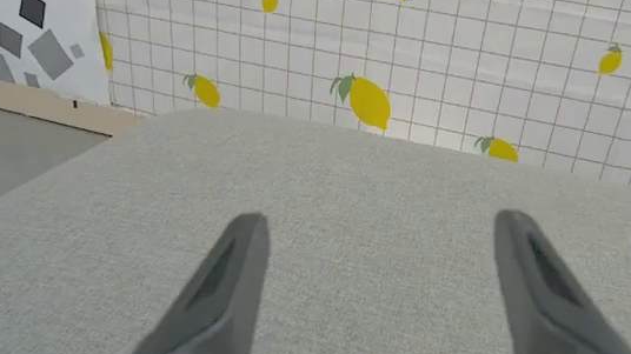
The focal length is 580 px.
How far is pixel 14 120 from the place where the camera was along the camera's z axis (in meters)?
1.399

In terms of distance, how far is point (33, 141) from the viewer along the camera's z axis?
51.78 inches

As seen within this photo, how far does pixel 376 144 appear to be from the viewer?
517 mm

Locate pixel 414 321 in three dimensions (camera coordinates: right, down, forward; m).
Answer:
(0.053, 0.077, 0.301)

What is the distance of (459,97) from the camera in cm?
99.9

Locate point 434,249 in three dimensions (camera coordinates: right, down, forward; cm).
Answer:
(7.5, 4.6, 35.6)

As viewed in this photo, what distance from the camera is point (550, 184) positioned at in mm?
459

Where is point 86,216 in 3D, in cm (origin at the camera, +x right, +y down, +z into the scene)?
(-15.2, 2.7, 39.2)

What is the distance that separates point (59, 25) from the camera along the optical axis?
4.068 feet

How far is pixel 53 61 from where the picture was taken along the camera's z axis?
1290 mm

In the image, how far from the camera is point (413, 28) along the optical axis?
97.7 cm

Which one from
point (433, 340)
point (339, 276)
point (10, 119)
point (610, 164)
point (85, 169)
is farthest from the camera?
point (10, 119)

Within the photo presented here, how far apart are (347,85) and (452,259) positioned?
751mm

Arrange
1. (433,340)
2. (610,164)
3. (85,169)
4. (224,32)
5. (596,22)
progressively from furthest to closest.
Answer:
(224,32) > (610,164) > (596,22) > (85,169) > (433,340)

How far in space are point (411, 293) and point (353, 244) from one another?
57mm

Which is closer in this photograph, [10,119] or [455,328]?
[455,328]

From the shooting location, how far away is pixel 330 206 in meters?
0.402

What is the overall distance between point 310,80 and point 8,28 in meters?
0.703

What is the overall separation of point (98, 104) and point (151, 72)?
0.175 m

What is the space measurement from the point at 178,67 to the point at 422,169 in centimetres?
82.9

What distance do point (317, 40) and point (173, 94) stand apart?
1.106 ft

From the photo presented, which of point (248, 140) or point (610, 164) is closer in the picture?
point (248, 140)

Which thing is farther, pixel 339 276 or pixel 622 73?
pixel 622 73
